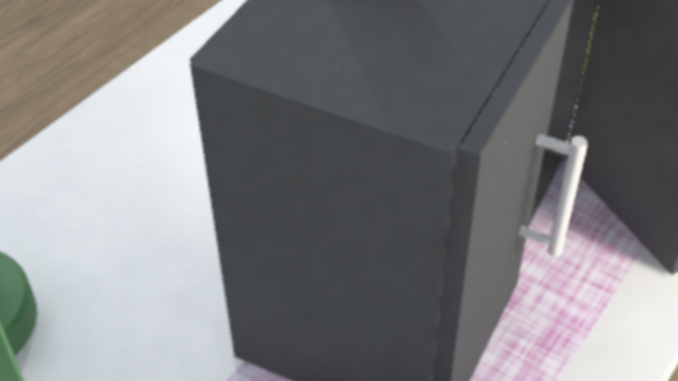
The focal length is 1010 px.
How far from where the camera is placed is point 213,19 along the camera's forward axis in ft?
3.84

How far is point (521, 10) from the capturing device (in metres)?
0.67

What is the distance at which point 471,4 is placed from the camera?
67.0cm

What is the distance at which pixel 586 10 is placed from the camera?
0.87 m

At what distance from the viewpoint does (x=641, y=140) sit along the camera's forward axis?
873mm

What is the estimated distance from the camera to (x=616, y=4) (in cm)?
84.6

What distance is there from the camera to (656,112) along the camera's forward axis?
84.1cm

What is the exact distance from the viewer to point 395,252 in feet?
2.14
